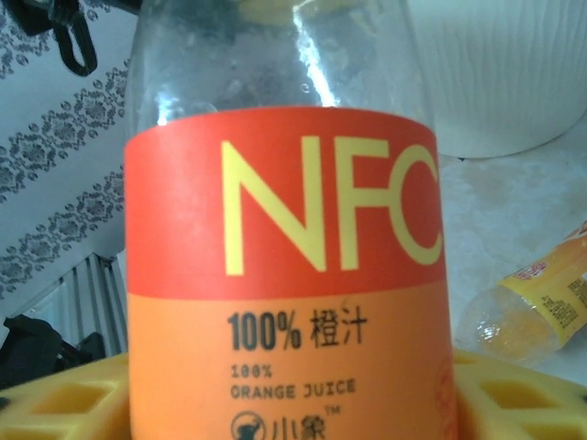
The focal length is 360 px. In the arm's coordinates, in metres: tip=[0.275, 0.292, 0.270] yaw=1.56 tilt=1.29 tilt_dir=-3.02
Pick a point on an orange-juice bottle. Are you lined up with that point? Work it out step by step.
Orange-juice bottle: at (284, 257)
Going straight down, the gripper lands at: (296, 360)
Error right in the picture ≈ 0.018 m, ignoring height (the point only appears left of the landing spot because of the viewpoint)
Error up in the picture ≈ -0.008 m, ignoring height (the point only appears above the landing spot because of the viewpoint)
Picture right, in the arm's axes = (cos(yaw), sin(yaw)) = (cos(1.56), sin(1.56)) = (0.011, 1.000)
Picture up, in the arm's axes = (-sin(yaw), cos(yaw)) = (-1.000, 0.011)
Move = error right × picture right + error up × picture up = 0.018 × (0.011, 1.000) + (-0.008) × (-1.000, 0.011) = (0.008, 0.018) m
Goal = tip + move = (0.275, 0.292) + (0.008, 0.018) = (0.283, 0.310) m
Length of the move = √(0.008² + 0.018²) = 0.01970 m
Lined up (within 0.02 m)? 0.01970 < 0.02, so yes
